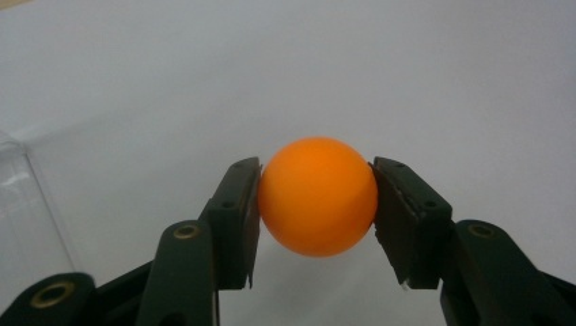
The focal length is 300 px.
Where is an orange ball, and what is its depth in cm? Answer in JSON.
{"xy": [317, 189], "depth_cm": 8.2}
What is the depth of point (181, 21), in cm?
22.8
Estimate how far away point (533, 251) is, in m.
0.18
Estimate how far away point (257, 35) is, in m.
0.23
